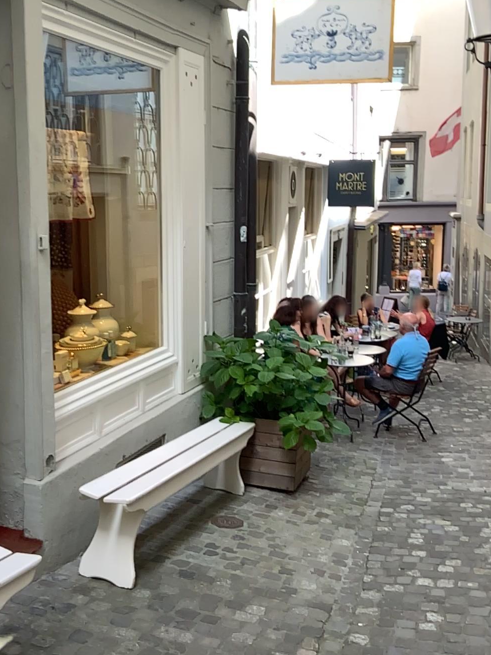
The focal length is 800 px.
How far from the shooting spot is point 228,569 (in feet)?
13.5

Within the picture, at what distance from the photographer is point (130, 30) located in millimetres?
4416

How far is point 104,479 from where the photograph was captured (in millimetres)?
3887

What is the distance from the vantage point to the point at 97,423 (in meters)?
4.36

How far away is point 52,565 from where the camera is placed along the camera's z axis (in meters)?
3.84

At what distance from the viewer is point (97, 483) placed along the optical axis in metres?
3.84

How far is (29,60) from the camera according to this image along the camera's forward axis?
3.50m

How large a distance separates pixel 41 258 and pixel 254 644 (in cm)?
194

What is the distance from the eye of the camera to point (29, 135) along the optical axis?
139 inches

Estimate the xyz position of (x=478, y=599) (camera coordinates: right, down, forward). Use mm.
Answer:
(1110, 1292, 3896)

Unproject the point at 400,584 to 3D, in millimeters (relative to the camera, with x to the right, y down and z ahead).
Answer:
(770, 1277, 4057)

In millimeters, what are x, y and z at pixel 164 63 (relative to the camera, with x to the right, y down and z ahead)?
(-502, -1636, 4908)

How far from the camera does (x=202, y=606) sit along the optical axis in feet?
12.0
